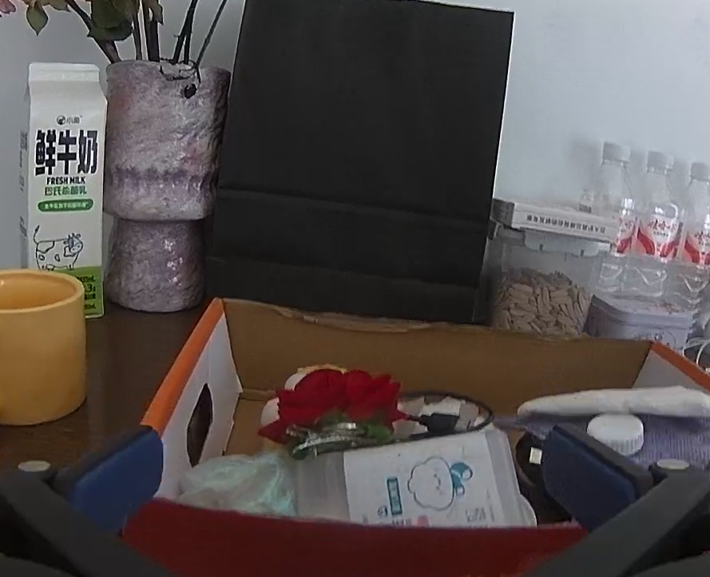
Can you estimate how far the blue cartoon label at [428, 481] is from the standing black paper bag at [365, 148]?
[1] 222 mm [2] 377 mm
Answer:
2
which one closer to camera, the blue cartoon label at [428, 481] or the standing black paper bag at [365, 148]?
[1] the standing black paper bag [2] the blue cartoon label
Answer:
2
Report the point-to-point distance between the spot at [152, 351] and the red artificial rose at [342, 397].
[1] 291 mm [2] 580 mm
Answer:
1
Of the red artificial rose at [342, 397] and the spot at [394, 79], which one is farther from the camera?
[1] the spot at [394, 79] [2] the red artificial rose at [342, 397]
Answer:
1
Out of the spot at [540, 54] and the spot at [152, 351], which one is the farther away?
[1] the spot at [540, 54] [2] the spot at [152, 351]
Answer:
1
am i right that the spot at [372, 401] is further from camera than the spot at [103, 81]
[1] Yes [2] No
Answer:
2
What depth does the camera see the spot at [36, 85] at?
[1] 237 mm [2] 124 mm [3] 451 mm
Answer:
3
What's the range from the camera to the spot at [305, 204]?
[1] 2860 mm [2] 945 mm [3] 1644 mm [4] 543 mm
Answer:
4
